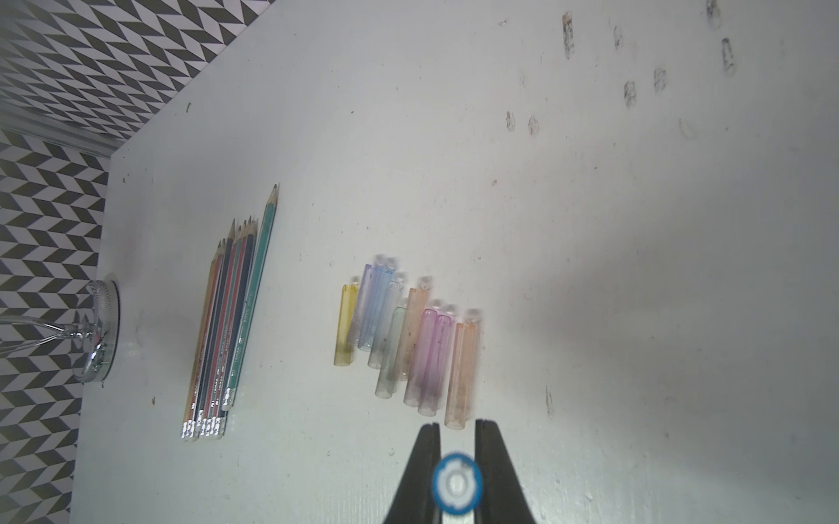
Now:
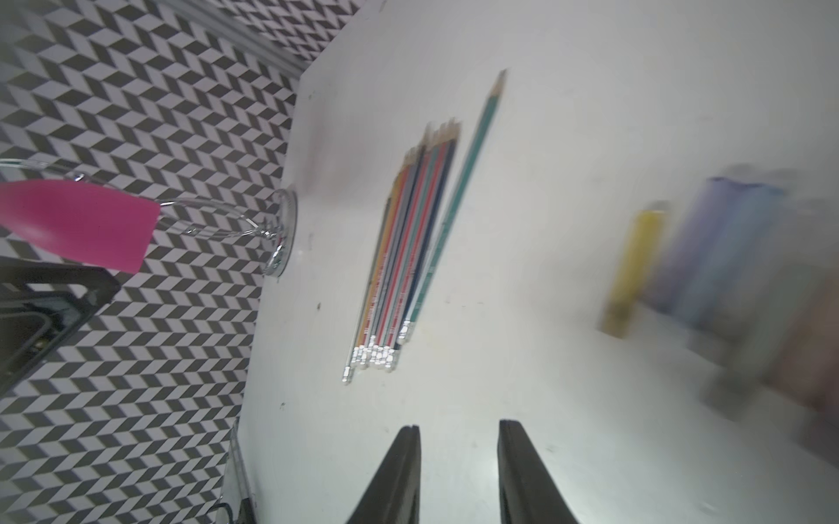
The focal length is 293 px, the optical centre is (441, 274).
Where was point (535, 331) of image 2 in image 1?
[306, 373]
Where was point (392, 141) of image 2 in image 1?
[207, 232]
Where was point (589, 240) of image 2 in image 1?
[325, 305]
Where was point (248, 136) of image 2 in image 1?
[40, 226]
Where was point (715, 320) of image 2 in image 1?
[371, 345]
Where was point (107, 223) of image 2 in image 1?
out of view
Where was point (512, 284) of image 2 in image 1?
[293, 343]
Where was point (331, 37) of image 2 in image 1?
[143, 119]
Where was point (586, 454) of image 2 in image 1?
[334, 448]
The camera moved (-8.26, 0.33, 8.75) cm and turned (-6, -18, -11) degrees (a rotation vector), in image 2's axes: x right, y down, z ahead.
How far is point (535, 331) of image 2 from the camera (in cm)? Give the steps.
Same point in image 1: (306, 373)
Lens distortion: small
Corrected for the turn = (306, 373) rotated by (6, 18, 11) degrees = (396, 317)
Parallax in x = 396 - 535 = -139 px
Pixels from centre = 396 - 441 = -45 px
Depth = (focal length * move right - pixels from centre * move ahead) / parallax = (293 * (-8.26) - (-45) * 8.75) / (-139) = (-2420.18 - (-393.75)) / (-139) = -2026.43 / (-139) = 14.6 cm
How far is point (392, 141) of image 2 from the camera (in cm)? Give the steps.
Same point in image 1: (207, 232)
Lens distortion: small
Corrected for the turn = (207, 232) rotated by (6, 18, 11) degrees = (339, 180)
Parallax in x = 339 - 392 = -53 px
Pixels from centre = 339 - 441 = -102 px
Depth = (focal length * move right - pixels from centre * move ahead) / parallax = (293 * (-8.26) - (-102) * 8.75) / (-53) = (-2420.18 - (-892.5)) / (-53) = -1527.68 / (-53) = 28.8 cm
